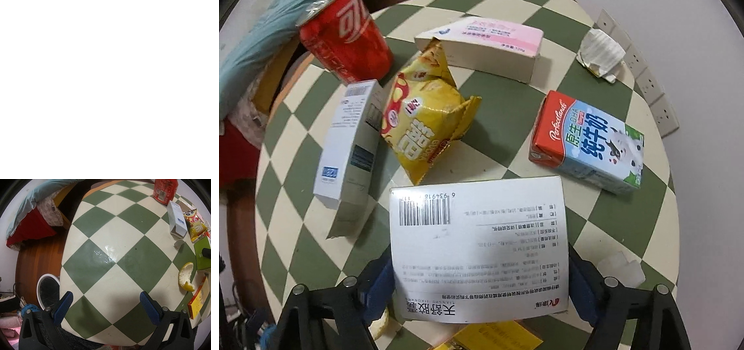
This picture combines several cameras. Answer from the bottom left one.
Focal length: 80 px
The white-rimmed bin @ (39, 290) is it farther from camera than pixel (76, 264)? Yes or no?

yes

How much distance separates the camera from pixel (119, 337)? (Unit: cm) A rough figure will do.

approximately 11 centimetres

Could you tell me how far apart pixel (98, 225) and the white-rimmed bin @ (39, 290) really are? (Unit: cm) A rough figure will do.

approximately 51 centimetres

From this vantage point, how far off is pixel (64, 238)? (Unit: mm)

approximately 704 millimetres

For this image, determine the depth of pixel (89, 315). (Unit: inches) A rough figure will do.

approximately 5 inches

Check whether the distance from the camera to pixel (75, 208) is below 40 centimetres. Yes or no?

no

